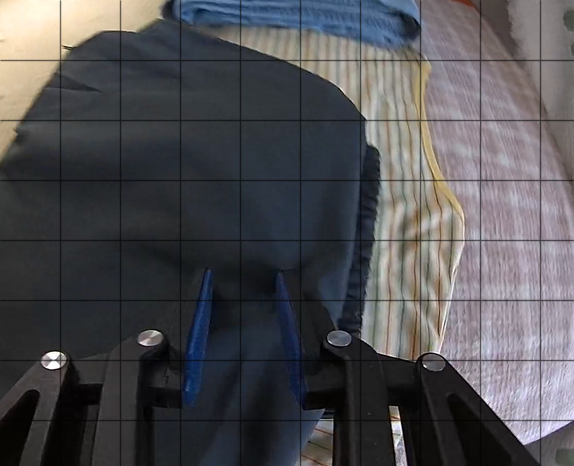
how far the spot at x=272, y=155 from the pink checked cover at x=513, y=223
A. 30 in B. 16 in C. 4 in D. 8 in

D

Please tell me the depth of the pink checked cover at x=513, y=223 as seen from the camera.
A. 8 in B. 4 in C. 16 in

A

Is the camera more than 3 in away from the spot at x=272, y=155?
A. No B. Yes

B

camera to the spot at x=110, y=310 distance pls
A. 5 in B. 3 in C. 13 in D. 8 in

A

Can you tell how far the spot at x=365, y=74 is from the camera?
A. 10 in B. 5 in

A

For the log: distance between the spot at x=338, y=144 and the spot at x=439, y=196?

4 in

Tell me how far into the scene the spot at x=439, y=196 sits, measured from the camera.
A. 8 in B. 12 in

A

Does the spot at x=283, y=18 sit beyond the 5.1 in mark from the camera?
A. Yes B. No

A

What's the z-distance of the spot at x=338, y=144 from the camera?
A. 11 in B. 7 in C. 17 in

B

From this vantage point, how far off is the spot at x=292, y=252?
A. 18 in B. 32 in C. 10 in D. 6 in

D

